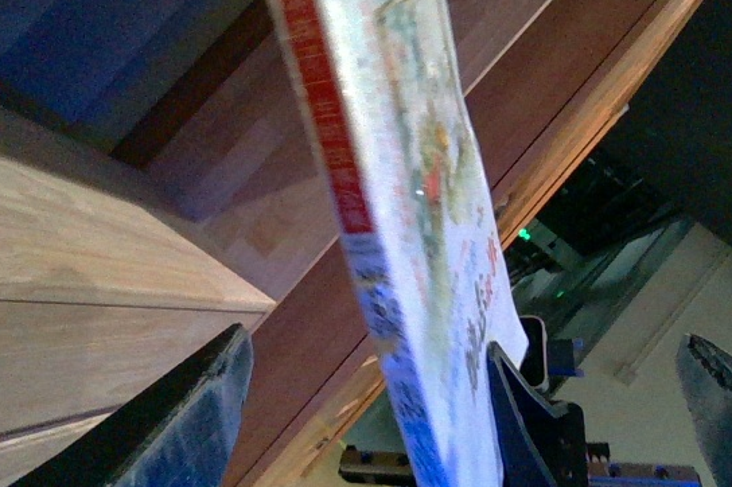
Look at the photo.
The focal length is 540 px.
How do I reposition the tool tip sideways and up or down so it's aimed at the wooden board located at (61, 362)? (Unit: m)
0.289 m to the left, 0.228 m down

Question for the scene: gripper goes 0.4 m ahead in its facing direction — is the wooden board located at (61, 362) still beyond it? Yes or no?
No

